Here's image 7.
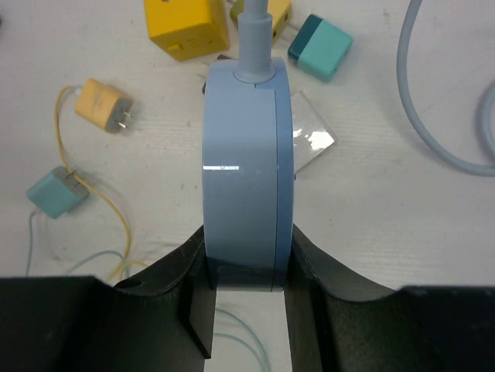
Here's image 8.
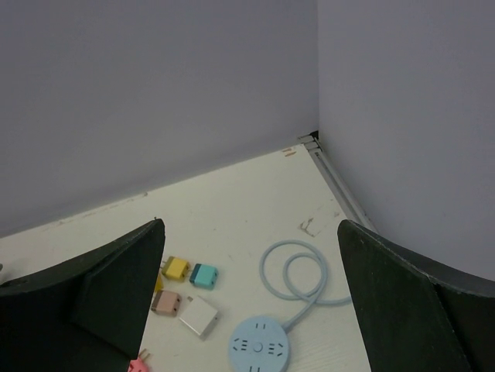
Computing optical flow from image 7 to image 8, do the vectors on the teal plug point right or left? left
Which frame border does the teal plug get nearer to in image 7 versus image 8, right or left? right
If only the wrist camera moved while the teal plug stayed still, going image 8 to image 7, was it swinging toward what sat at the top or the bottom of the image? the bottom
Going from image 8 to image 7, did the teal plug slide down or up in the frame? up
